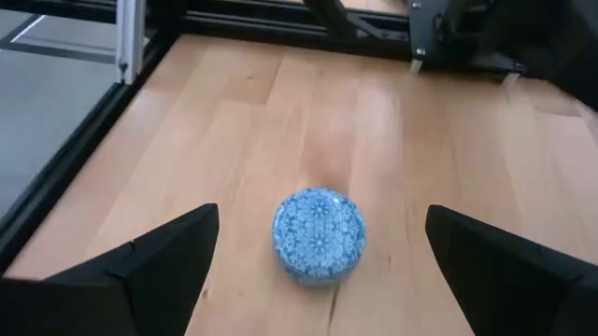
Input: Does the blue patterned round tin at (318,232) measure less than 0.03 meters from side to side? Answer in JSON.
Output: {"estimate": false}
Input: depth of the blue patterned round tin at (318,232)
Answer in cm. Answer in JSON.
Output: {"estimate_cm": 19.3}
